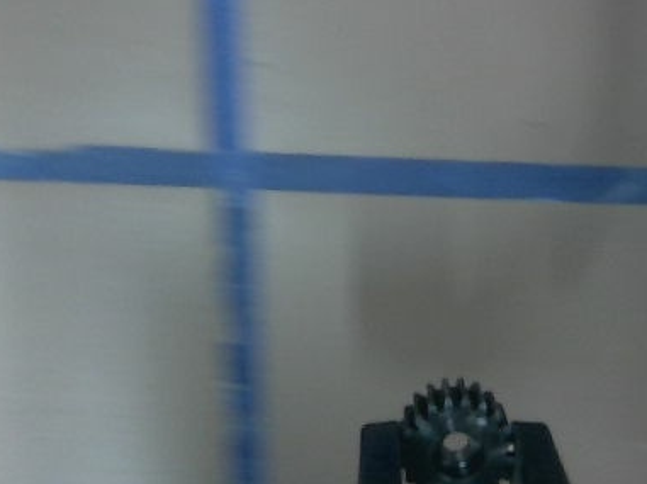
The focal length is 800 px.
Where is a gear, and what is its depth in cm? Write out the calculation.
Pixel: (459, 433)
Opposite edges: (403, 443), (513, 443)
Apparent size = 513 - 403 = 110 px
Real size ≈ 2.1 cm
Distance from the camera = focal length · real size / apparent size = 800 · 2.1 / 110 = 15.3 cm
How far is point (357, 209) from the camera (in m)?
0.206
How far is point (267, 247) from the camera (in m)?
0.208
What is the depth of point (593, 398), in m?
0.217
